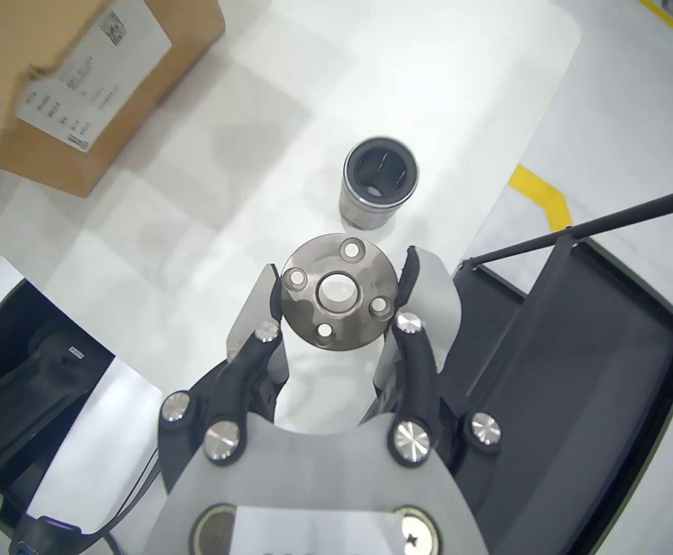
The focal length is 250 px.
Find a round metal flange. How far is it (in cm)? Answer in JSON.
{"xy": [337, 293], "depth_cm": 23.3}
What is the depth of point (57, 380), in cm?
51.2
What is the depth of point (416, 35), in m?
0.24
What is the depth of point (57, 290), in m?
0.24
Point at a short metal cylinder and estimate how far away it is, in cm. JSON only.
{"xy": [379, 184], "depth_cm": 20.6}
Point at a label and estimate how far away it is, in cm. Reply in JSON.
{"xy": [95, 79], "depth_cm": 18.2}
